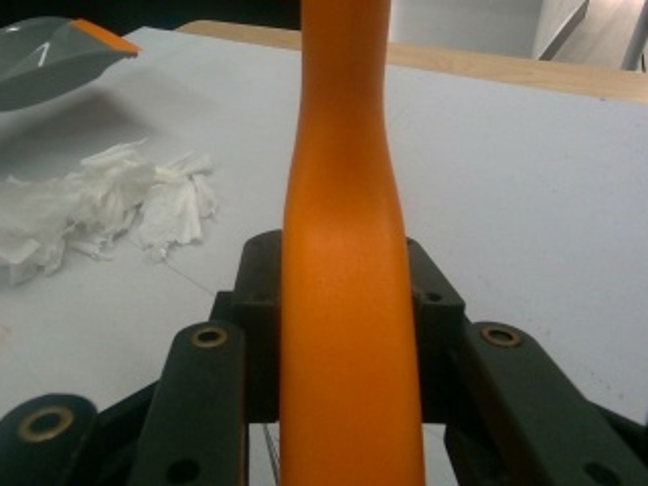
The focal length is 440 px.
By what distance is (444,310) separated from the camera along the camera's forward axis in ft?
0.258

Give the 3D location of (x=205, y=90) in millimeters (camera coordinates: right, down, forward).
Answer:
(-123, -159, 448)

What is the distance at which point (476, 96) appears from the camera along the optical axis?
1.250 ft

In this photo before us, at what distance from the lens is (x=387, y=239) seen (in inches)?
3.16

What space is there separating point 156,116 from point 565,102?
0.356 meters

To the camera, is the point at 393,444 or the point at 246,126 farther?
the point at 246,126

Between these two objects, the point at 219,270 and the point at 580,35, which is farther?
the point at 580,35

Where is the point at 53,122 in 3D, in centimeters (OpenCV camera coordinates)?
(-27.9, -12.5, 43.1)

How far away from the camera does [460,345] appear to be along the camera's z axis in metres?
0.076

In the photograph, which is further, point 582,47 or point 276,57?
point 582,47

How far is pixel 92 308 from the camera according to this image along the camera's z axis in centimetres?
24.6

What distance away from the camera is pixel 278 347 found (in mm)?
78

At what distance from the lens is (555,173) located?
298 millimetres

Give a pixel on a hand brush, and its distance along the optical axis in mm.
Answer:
(345, 203), 83 mm

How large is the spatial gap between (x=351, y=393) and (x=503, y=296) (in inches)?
7.21

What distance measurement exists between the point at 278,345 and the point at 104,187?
0.247 metres

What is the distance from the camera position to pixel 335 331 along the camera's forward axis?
72 millimetres

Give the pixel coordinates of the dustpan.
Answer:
(13, 69)

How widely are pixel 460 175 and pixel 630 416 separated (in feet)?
0.557
